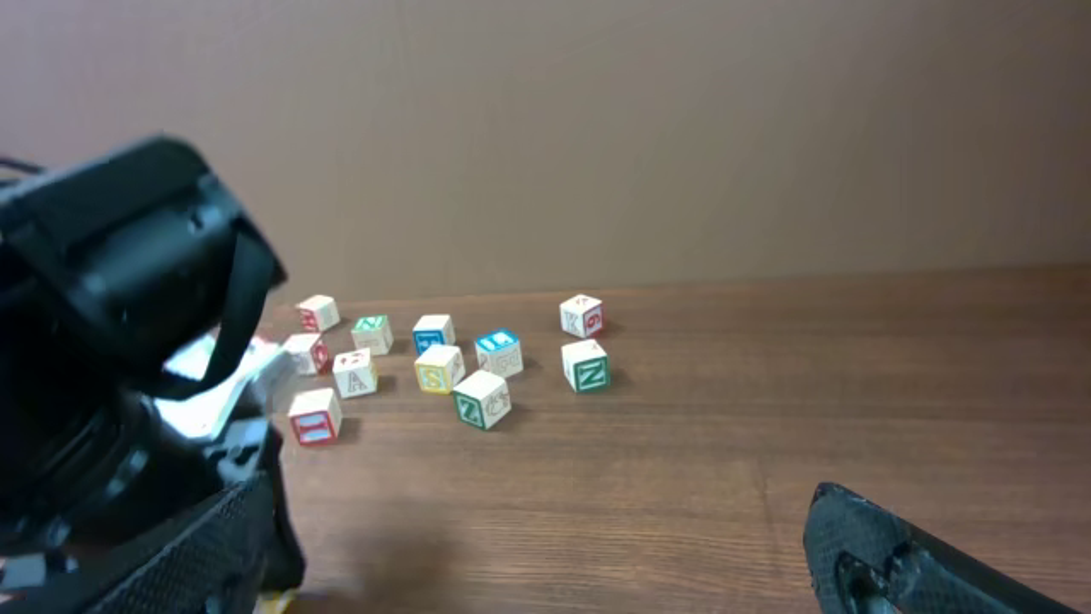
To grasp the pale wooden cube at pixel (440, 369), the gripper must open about 0.041 m.
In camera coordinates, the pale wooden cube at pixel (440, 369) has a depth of 0.463 m.
